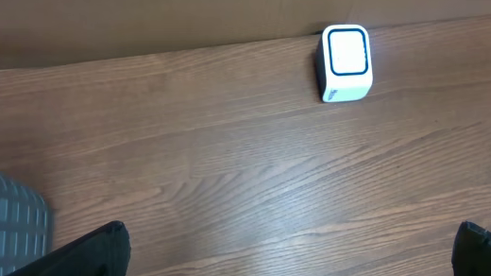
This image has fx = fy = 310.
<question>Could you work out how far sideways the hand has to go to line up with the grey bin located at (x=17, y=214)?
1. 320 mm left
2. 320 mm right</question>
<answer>1</answer>
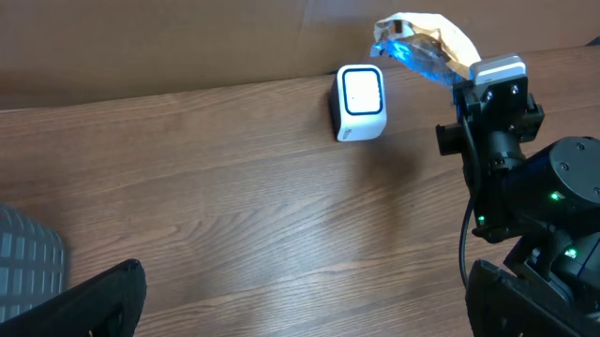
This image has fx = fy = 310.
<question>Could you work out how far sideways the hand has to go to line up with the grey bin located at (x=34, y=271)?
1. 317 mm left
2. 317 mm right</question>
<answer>1</answer>
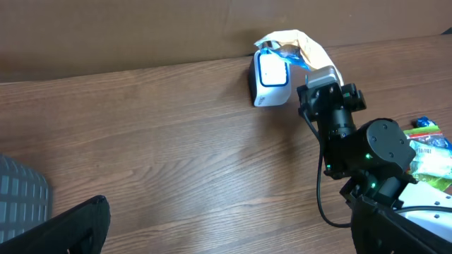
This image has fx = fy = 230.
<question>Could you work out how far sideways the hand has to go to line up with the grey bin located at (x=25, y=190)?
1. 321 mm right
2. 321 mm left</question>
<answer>2</answer>
